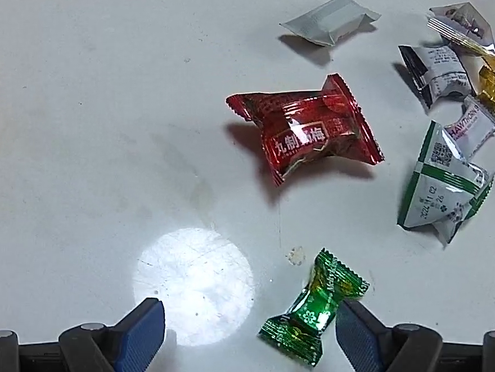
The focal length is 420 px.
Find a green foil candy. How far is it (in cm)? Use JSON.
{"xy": [314, 309], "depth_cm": 20.7}
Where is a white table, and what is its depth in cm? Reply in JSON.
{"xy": [25, 134], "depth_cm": 24.0}
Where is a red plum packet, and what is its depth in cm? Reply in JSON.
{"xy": [309, 134], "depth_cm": 22.1}
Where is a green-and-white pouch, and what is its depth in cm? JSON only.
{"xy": [444, 182], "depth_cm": 23.1}
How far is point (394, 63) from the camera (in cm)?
30.5
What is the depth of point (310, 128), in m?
0.222
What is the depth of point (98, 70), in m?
0.266
